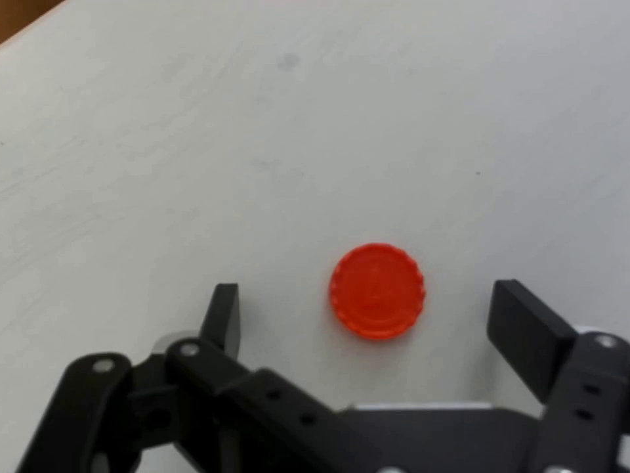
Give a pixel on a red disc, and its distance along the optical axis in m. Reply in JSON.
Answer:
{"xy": [377, 291], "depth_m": 0.164}

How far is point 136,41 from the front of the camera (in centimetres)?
16.3

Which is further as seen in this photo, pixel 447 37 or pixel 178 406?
pixel 447 37

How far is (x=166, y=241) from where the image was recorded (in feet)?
0.518

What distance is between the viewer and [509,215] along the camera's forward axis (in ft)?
0.571

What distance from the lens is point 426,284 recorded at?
168mm

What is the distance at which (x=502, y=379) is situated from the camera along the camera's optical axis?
169 millimetres

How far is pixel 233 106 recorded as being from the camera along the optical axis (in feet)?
0.542

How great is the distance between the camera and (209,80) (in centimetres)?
16.5

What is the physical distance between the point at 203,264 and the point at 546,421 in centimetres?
10.9

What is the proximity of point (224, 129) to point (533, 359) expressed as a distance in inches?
4.69

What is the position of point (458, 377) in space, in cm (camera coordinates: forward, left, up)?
(16.7, -4.8, -4.8)

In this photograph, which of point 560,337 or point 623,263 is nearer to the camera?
point 560,337

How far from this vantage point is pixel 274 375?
97mm

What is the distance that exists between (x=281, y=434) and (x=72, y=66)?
14.3 centimetres

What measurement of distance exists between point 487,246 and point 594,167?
0.049 metres

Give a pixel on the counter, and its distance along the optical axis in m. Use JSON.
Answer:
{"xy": [150, 164], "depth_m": 0.160}

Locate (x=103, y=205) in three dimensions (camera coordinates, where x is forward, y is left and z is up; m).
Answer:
(0.156, 0.071, 0.010)

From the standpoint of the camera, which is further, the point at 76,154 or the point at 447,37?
the point at 447,37
